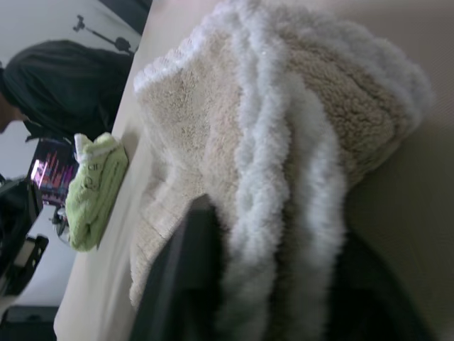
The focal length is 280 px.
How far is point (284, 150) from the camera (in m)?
0.059
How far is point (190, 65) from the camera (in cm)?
9.4
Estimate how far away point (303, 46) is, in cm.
6.9
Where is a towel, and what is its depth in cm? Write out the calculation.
Pixel: (95, 185)
Endpoints: (87, 250), (103, 134)
Size in the image = sqrt((103 - 87)^2 + (250 - 134)^2) = 117 px
Real size ≈ 16.5 cm
Distance = focal length * real size / size in the image = 280 * 16.5 / 117 = 39.5 cm
